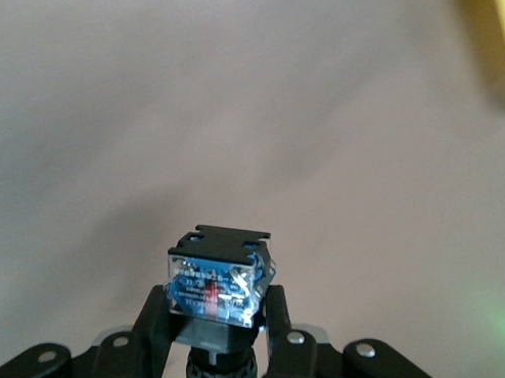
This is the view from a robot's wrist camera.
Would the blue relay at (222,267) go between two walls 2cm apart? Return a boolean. False
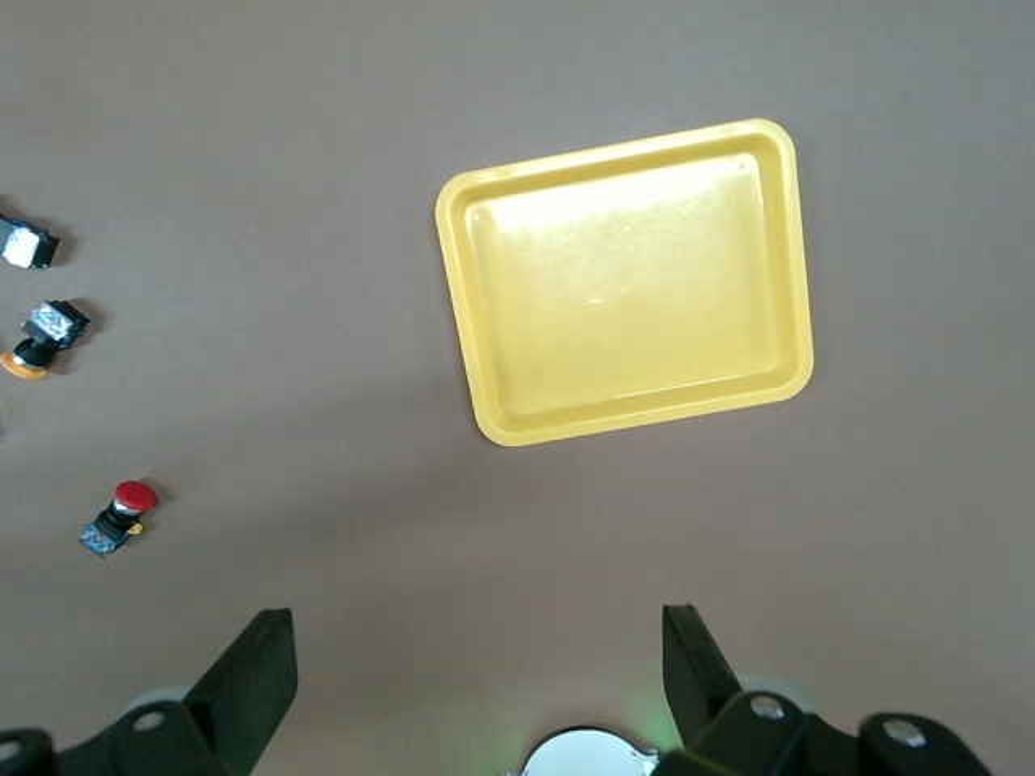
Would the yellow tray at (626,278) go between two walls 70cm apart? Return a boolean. True
